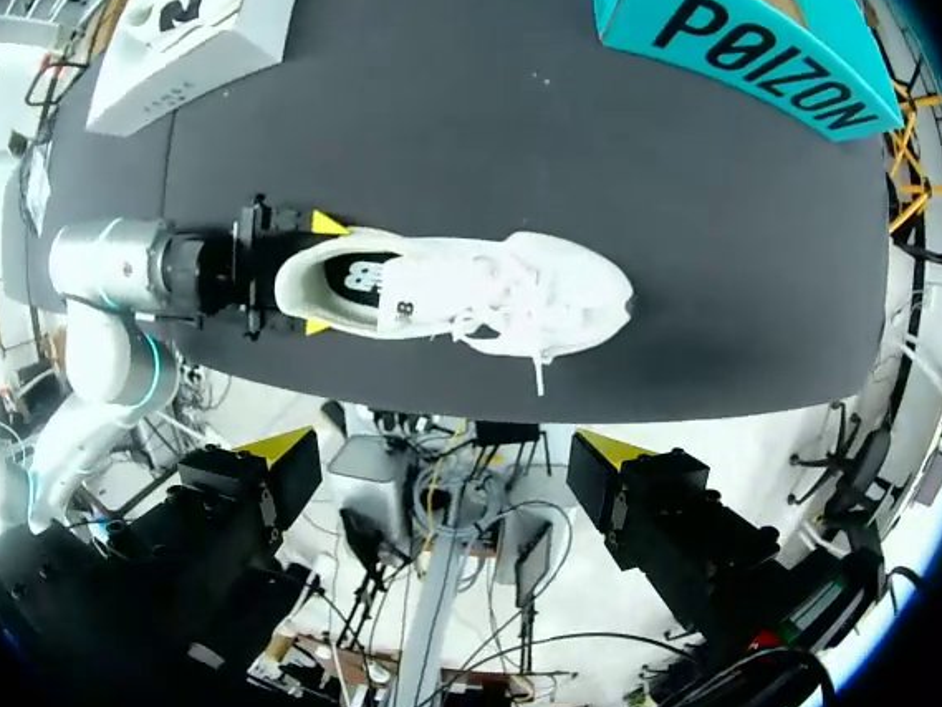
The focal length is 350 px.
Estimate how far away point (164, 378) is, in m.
0.34
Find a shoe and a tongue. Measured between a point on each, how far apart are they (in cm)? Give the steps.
Shoe: pixel (537, 297), depth ≈ 23.7 cm
Tongue: pixel (422, 288), depth ≈ 21.8 cm
Gap in the image plane ≈ 7.7 cm
Depth gap = 23.7 − 21.8 = 1.9 cm
Total distance = √(gap in the image plane² + depth gap²) = √(7.7² + 1.9²) = 7.9 cm
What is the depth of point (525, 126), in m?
0.29
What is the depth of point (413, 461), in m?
1.09
